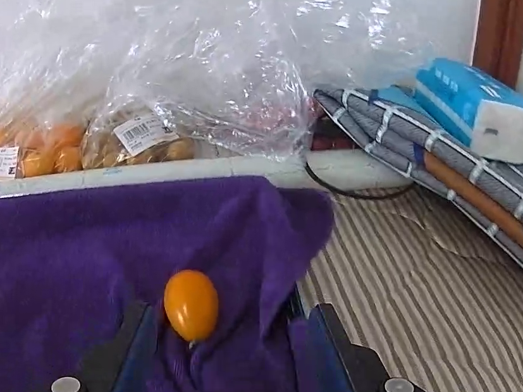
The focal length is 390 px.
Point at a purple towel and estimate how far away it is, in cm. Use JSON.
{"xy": [26, 281], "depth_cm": 25.5}
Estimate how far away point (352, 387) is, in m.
0.077
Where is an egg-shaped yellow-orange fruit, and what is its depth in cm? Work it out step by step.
Location: (191, 295)
Endpoints: (191, 270), (191, 341)
Size in the image = 341 − 270 = 71 px
True size ≈ 4.1 cm
Distance = focal length × true size ÷ size in the image = 390 × 4.1 ÷ 71 = 22.5 cm
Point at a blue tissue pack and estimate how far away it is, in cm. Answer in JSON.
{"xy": [479, 109], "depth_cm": 28.1}
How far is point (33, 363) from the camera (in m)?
0.204
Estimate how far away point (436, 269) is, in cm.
25.9
